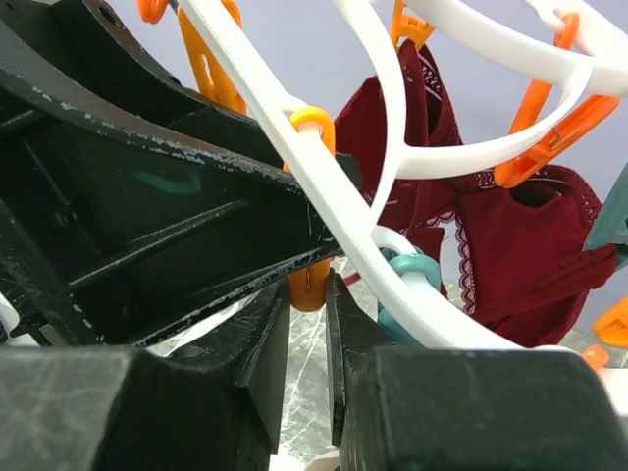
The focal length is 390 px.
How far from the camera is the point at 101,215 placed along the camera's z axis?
10.3 centimetres

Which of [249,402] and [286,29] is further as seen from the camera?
[286,29]

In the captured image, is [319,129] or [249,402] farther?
[319,129]

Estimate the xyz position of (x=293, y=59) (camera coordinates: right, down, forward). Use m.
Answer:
(-0.035, -0.219, 0.483)

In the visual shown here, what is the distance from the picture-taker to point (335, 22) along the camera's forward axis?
0.421m

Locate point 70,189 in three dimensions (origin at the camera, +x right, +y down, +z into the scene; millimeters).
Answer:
(-66, -11, 100)

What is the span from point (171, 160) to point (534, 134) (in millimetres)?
103

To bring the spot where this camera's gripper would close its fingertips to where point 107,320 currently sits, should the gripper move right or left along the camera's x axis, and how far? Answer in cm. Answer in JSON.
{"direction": "left", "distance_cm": 5.3}

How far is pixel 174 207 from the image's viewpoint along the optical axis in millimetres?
104

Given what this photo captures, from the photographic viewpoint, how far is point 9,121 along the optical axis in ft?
0.285

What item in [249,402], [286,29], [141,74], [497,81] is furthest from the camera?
[286,29]

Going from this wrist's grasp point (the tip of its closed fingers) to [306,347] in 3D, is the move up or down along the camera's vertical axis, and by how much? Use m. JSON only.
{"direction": "down", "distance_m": 0.143}

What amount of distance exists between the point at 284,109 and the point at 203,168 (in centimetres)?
2.7

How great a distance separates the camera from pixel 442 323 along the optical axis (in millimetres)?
83

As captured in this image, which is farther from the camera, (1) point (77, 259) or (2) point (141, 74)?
(2) point (141, 74)

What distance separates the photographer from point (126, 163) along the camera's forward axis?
0.324 feet

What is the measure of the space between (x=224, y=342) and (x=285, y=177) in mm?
46

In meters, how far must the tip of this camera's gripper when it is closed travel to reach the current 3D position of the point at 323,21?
0.377

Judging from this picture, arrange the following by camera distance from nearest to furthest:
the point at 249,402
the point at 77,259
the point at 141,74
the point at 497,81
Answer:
the point at 249,402
the point at 77,259
the point at 141,74
the point at 497,81

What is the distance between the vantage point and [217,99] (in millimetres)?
134

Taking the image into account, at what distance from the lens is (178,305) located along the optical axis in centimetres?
11.2

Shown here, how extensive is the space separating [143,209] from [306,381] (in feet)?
1.508

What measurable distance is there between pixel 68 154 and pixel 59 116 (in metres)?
0.015

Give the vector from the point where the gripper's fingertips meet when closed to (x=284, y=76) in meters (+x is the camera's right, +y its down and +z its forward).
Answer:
(-0.044, -0.226, 0.358)

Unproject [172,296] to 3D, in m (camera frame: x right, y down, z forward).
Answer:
(-0.044, 0.019, 0.113)

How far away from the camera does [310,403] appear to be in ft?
1.622

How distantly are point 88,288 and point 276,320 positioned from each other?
0.051 m
